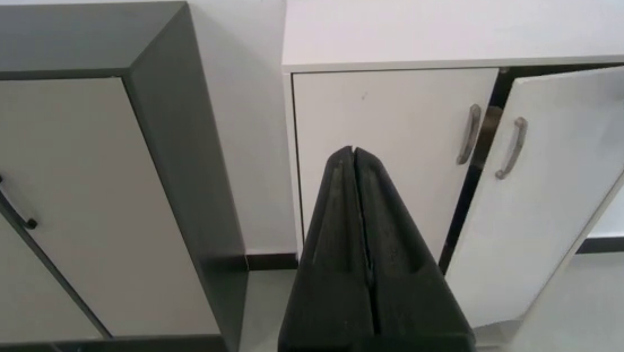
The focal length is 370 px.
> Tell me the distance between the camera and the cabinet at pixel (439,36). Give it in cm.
41.8 cm
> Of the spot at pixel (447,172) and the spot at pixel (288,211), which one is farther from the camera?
the spot at pixel (288,211)
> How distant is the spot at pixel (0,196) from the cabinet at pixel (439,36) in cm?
56.0 cm
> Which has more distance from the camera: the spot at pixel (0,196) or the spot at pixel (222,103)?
the spot at pixel (222,103)
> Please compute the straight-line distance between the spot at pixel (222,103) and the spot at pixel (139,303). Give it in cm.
37.0 cm
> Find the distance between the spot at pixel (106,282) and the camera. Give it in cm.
60.5 cm
